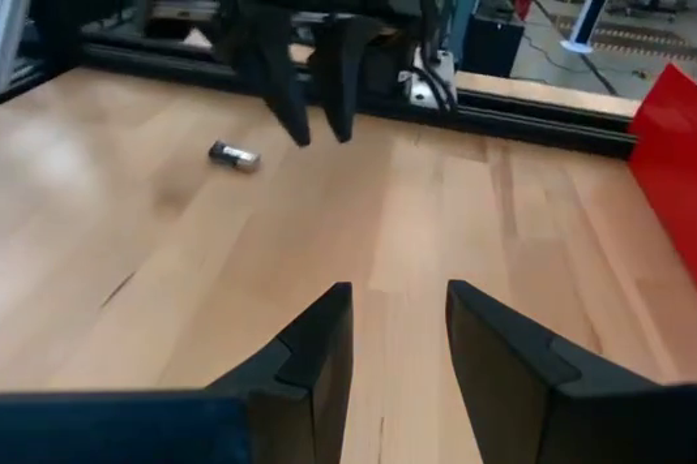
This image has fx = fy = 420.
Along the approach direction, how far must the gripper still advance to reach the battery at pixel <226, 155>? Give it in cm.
25.9 centimeters

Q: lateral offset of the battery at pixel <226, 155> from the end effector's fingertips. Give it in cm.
12.4 centimeters left

